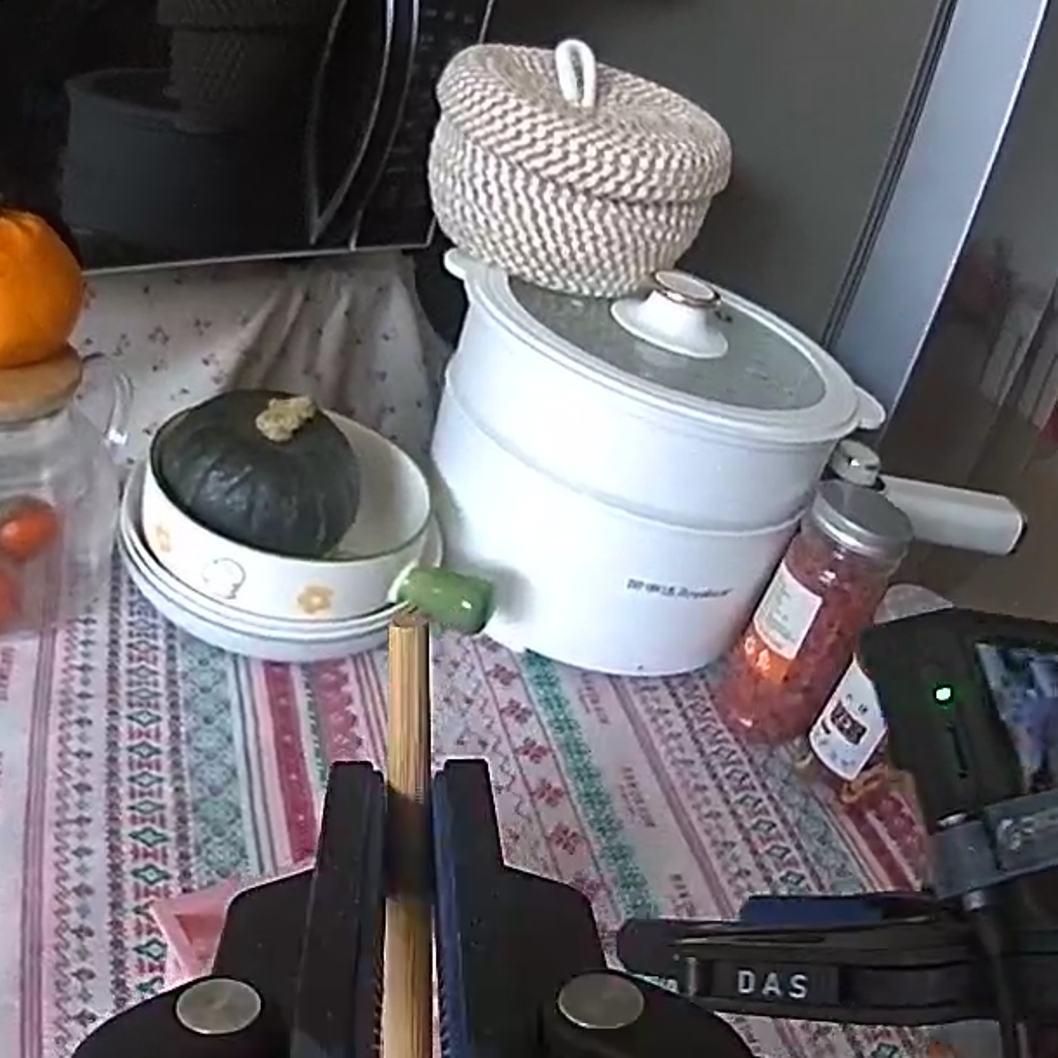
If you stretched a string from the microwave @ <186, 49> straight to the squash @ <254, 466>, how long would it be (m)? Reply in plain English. Between the microwave @ <186, 49> and the squash @ <254, 466>, the distance is 0.266 metres.
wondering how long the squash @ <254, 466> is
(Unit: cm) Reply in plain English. Judging from the image, the squash @ <254, 466> is about 10.8 centimetres long.
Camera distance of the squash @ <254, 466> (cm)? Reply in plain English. From the viewpoint of this photo, the squash @ <254, 466> is 51.7 centimetres away.
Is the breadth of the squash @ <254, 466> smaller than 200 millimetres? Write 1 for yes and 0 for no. 1
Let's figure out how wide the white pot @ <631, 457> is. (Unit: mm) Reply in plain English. From the image, the width of the white pot @ <631, 457> is estimated at 211 millimetres.
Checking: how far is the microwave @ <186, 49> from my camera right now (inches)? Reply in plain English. The range from the camera to the microwave @ <186, 49> is 22.8 inches.
